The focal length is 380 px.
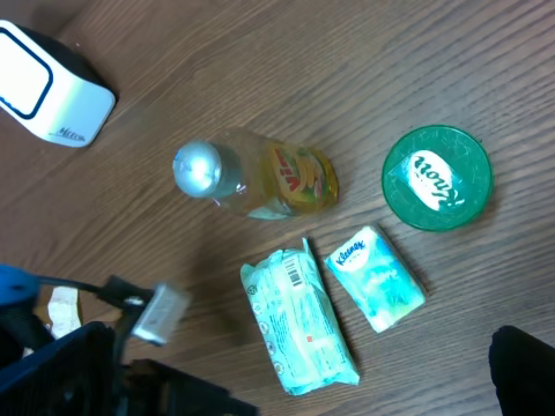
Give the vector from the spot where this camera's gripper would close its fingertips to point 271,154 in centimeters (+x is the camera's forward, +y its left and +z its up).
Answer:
(14.5, 1.2, 6.9)

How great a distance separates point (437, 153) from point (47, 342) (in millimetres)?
254

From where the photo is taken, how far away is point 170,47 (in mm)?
428

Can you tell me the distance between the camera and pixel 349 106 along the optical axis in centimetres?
32.8

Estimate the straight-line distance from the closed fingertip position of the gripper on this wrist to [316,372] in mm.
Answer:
254

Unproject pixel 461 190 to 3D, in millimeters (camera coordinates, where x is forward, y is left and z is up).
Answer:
(209, -107, 10)

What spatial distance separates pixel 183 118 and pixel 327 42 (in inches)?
7.00

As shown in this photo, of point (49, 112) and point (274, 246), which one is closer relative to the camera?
point (274, 246)

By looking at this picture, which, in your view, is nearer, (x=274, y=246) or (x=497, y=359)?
(x=497, y=359)

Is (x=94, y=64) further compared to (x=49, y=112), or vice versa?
(x=94, y=64)

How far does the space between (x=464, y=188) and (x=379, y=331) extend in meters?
0.141

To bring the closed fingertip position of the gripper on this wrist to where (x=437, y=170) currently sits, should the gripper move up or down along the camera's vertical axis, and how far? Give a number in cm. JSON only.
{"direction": "up", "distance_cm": 5.7}

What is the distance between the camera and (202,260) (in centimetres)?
41.0

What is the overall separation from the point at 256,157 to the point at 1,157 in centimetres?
54.0

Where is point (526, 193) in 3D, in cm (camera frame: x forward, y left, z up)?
(26.2, -18.5, 1.1)

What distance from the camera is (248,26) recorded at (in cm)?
37.8

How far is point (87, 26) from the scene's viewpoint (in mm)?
495

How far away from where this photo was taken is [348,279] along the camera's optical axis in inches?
11.91

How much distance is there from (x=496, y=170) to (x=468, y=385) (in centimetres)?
17.1

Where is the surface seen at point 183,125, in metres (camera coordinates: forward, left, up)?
(0.420, 0.102, 0.090)

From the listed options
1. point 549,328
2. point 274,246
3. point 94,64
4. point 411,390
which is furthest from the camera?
point 94,64

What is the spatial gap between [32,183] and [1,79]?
0.162 m

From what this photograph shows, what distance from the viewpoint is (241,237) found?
1.267 feet

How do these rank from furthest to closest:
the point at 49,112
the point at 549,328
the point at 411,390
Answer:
1. the point at 49,112
2. the point at 411,390
3. the point at 549,328

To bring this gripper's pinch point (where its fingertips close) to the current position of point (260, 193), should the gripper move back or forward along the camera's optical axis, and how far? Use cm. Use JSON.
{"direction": "forward", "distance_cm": 13.7}

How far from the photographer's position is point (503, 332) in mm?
86

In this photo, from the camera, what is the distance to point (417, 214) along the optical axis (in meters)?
0.222
